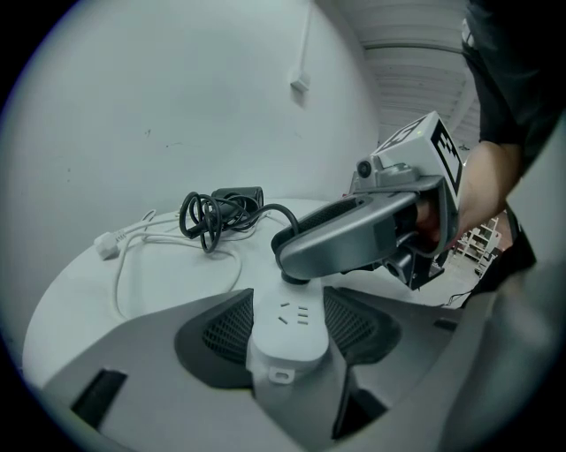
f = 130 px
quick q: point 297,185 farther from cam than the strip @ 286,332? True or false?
true
